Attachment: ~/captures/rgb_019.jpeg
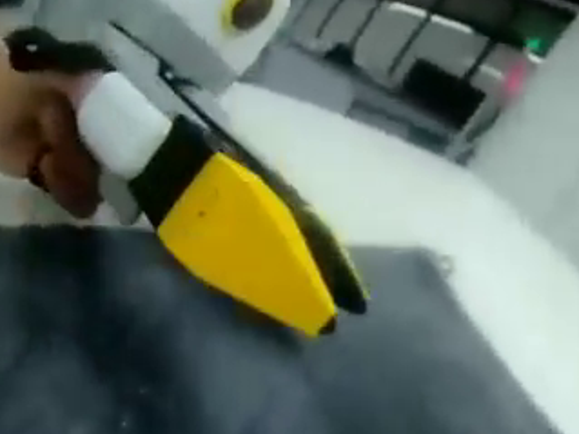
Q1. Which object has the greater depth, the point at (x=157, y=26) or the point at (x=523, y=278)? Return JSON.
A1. {"answer": "point at (x=523, y=278)"}

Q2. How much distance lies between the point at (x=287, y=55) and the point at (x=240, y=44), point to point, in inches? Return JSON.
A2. {"answer_in": 101.8}

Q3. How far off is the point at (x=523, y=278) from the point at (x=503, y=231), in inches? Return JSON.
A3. {"answer_in": 7.3}

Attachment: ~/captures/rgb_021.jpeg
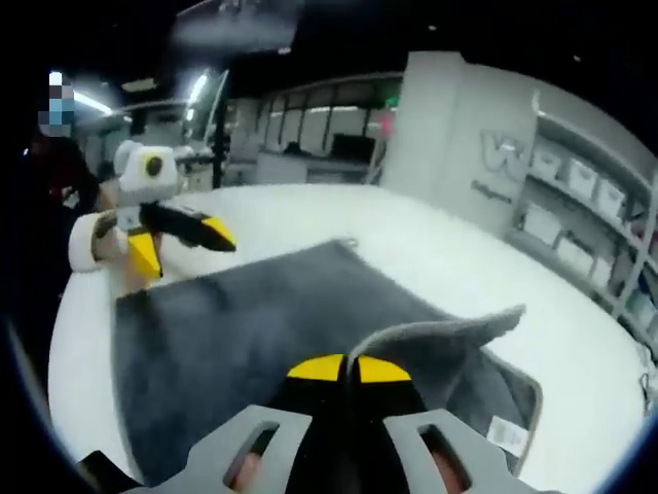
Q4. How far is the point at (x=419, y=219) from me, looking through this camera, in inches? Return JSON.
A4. {"answer_in": 26.1}

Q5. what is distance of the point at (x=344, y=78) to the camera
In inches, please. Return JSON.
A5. {"answer_in": 124.1}

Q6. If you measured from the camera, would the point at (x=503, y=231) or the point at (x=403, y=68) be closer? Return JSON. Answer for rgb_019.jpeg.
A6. {"answer": "point at (x=503, y=231)"}

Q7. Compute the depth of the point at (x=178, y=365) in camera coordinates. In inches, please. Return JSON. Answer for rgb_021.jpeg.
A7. {"answer_in": 4.9}

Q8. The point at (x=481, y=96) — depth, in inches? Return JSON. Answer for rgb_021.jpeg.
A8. {"answer_in": 63.4}

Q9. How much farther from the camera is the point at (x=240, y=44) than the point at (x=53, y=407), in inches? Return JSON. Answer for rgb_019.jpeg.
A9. {"answer_in": 2.6}

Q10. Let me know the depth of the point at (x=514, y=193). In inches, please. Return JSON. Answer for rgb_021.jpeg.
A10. {"answer_in": 68.5}

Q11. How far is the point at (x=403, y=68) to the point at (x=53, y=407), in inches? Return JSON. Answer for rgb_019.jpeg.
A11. {"answer_in": 177.2}

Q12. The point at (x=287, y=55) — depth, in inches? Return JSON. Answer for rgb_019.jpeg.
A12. {"answer_in": 99.7}

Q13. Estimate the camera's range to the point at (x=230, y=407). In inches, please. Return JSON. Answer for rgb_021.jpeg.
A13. {"answer_in": 4.4}

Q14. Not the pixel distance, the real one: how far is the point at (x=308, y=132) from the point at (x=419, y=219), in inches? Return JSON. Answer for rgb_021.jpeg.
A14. {"answer_in": 180.5}

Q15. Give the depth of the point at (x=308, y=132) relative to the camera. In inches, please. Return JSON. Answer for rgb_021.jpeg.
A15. {"answer_in": 168.3}

